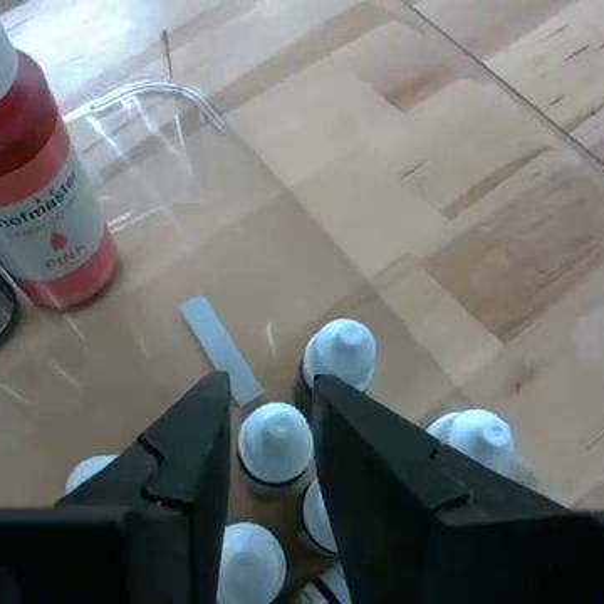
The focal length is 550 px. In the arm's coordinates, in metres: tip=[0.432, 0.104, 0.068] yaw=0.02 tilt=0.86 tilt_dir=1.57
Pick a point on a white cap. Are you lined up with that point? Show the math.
White cap: at (254, 556)
Where the gripper would land if lowered straight down: (271, 436)
Offset right in the image ≈ -0.004 m
Offset up in the image ≈ -0.026 m
Image right, in the arm's axes = (cos(yaw), sin(yaw)) = (cos(0.02), sin(0.02)) = (1.000, 0.020)
Image up, in the arm's axes = (-sin(yaw), cos(yaw)) = (-0.020, 1.000)
Move = offset right × image right + offset up × image up = -0.004 × (1.000, 0.020) + (-0.026) × (-0.020, 1.000) = (-0.003, -0.026) m
Goal = tip + move = (0.432, 0.104) + (-0.003, -0.026) = (0.429, 0.078) m
Length of the move = √((-0.003)² + (-0.026)²) = 0.026 m
Lined up (within 0.02 m)? 0.026 ≥ 0.02, so no
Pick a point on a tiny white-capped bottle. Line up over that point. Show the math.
Tiny white-capped bottle: at (317, 537)
Where the gripper would land if lowered straight down: (271, 436)
Offset right in the image ≈ 0.014 m
Offset up in the image ≈ -0.021 m
Image right, in the arm's axes = (cos(yaw), sin(yaw)) = (cos(0.02), sin(0.02)) = (1.000, 0.020)
Image up, in the arm's axes = (-sin(yaw), cos(yaw)) = (-0.020, 1.000)
Move = offset right × image right + offset up × image up = 0.014 × (1.000, 0.020) + (-0.021) × (-0.020, 1.000) = (0.014, -0.021) m
Goal = tip + move = (0.432, 0.104) + (0.014, -0.021) = (0.446, 0.083) m
Length of the move = √(0.014² + (-0.021)²) = 0.025 m
Lined up before the move (within 0.02 m)? 0.025 ≥ 0.02, so no
